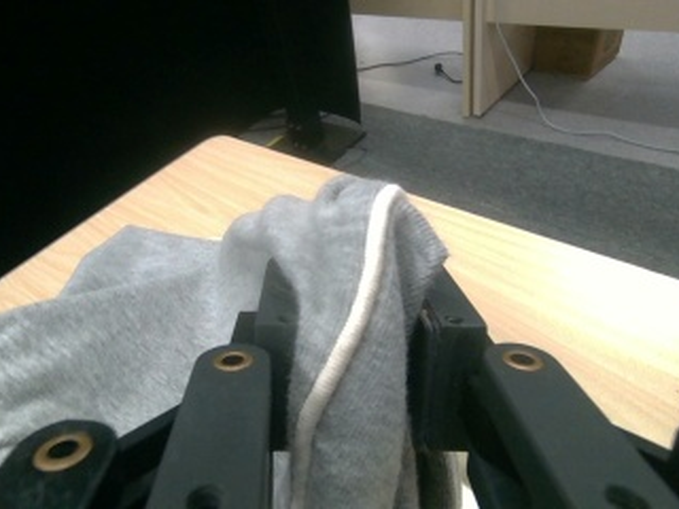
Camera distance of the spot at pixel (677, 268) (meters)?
1.070 m

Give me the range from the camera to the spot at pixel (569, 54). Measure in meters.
1.663 m

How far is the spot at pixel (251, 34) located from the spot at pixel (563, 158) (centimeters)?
97.1 cm

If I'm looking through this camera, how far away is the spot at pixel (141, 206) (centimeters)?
48.7 cm

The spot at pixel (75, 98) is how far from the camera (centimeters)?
93.2 cm

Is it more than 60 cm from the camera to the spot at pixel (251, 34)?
yes

